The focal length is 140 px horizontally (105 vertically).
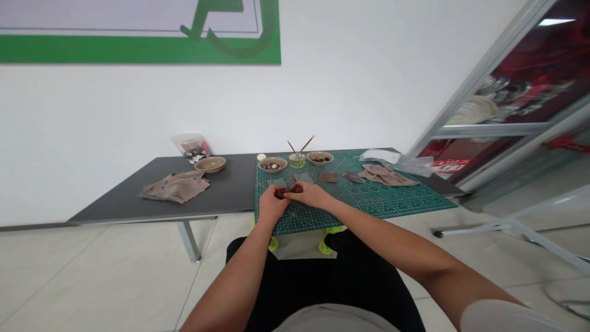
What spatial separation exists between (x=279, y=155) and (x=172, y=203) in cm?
47.7

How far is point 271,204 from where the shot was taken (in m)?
0.366

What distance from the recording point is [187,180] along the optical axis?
49.8 cm

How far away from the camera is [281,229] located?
391mm

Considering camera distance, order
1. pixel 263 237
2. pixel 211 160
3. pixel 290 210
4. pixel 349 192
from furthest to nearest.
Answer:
pixel 211 160 > pixel 349 192 > pixel 290 210 > pixel 263 237

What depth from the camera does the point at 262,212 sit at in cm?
36.5

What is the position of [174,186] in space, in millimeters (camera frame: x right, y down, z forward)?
(-391, 89, 475)

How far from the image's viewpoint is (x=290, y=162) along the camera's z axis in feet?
2.006

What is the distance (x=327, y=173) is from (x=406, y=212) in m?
0.283

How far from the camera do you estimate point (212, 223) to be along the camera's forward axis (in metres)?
1.137

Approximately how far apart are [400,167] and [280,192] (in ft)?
1.542

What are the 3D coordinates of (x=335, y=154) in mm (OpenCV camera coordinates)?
(213, -79, 710)

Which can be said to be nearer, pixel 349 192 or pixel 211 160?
pixel 349 192

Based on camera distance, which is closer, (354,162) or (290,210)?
(290,210)

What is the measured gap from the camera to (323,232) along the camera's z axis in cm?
101.9

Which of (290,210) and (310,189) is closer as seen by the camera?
(310,189)

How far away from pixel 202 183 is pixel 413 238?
0.601 m

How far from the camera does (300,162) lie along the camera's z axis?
1.936 ft

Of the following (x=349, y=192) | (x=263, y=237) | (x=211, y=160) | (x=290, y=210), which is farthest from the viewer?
(x=211, y=160)

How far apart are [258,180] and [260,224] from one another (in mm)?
223

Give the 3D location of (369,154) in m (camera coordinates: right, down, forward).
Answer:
(0.347, -0.071, 0.650)

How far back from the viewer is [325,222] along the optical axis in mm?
395

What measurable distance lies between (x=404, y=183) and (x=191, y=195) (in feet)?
2.386
